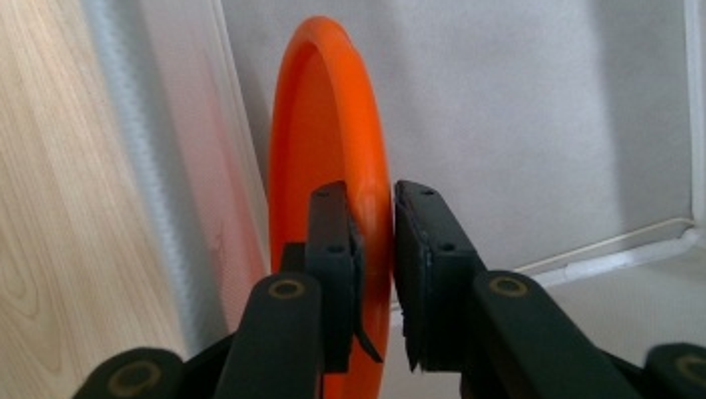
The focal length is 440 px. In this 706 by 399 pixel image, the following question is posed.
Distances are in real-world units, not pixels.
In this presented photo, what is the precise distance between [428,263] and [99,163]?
222 millimetres

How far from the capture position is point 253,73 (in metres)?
0.234

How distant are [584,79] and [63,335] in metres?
0.345

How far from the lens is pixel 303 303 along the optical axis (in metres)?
0.068

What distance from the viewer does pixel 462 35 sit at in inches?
9.65

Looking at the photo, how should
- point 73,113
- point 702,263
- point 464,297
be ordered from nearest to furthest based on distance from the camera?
point 464,297
point 73,113
point 702,263

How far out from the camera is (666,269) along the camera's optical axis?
0.276 m

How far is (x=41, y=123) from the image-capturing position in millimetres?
226

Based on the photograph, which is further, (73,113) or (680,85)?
(680,85)

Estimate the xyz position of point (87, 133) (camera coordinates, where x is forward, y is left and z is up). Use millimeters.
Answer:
(231, 145, 36)

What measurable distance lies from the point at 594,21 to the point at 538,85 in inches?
1.89

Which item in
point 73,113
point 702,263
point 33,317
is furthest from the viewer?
point 702,263

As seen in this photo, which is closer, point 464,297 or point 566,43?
point 464,297

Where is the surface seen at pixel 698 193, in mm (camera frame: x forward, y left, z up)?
(283, -219, 4)

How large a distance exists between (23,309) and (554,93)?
337 mm

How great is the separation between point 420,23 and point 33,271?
10.32 inches

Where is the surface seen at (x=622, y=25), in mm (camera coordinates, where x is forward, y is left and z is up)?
(256, -157, 102)

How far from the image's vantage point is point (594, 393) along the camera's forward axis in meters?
0.051

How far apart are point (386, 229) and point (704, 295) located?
0.250 m

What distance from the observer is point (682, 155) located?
0.912 feet

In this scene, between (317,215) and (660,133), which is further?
(660,133)

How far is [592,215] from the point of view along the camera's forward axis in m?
0.279

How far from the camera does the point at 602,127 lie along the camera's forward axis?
268 millimetres
